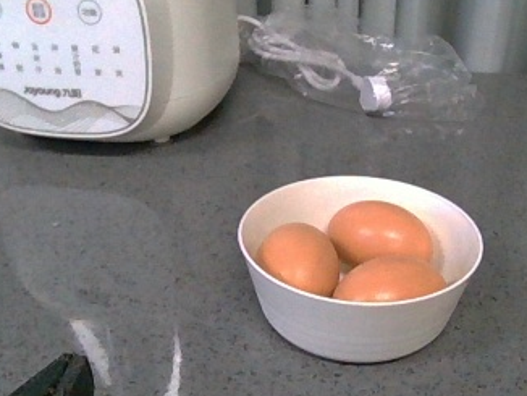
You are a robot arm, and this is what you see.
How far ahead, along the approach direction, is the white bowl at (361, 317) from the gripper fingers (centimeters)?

14.2

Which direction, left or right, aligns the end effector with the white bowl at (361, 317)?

right

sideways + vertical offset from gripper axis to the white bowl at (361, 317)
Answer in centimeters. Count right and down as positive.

(2.2, 10.0)

